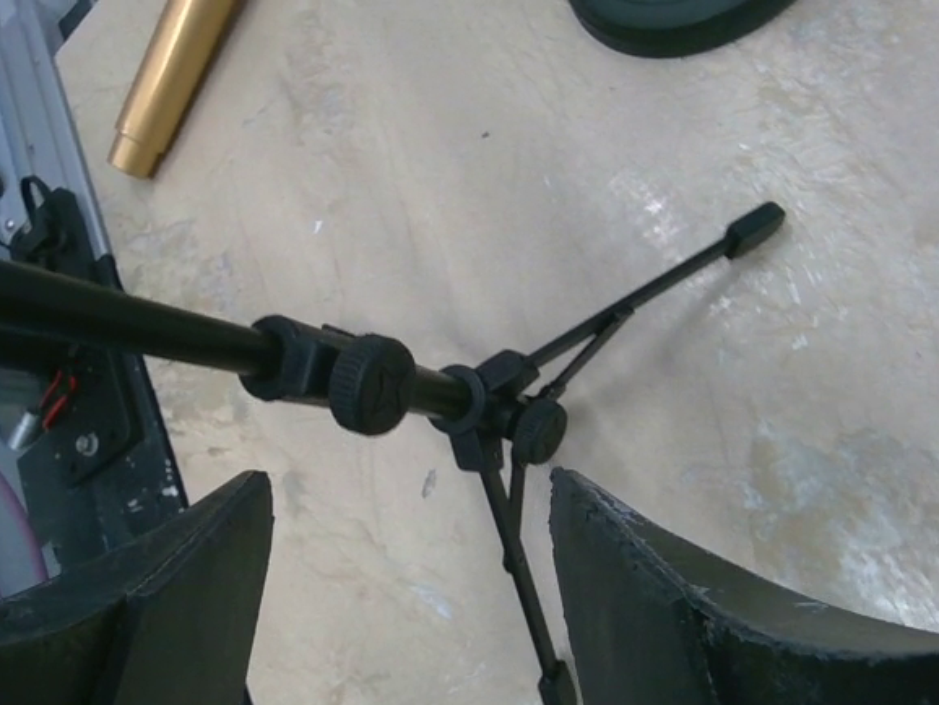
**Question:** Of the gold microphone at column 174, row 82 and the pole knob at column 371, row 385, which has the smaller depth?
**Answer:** the pole knob

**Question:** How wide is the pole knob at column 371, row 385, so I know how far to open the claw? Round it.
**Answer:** 2 centimetres

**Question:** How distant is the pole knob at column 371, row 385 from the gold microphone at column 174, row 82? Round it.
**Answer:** 34 centimetres

